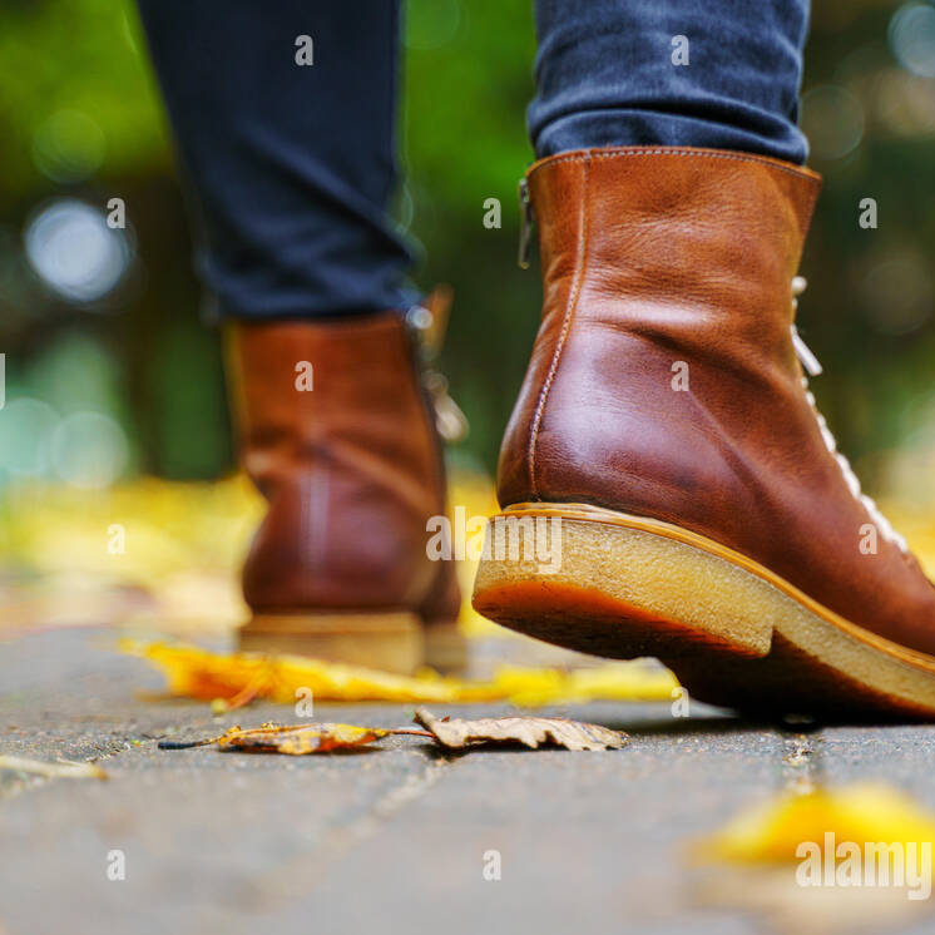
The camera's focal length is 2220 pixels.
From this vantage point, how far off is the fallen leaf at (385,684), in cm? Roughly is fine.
Seen from the camera, the fallen leaf at (385,684) lies at a depth of 89cm.
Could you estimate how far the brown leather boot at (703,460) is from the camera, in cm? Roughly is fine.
In camera coordinates, the brown leather boot at (703,460) has a depth of 77cm.
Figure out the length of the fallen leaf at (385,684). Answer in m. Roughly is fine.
The longest measurement of the fallen leaf at (385,684) is around 0.23m.
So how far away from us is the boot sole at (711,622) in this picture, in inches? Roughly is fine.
The boot sole at (711,622) is at a depth of 30in.
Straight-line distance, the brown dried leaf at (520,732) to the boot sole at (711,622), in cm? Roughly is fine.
The real-world distance between the brown dried leaf at (520,732) and the boot sole at (711,622) is approximately 8cm.
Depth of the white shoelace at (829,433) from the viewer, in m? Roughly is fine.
Looking through the camera, the white shoelace at (829,433) is about 0.84m away.
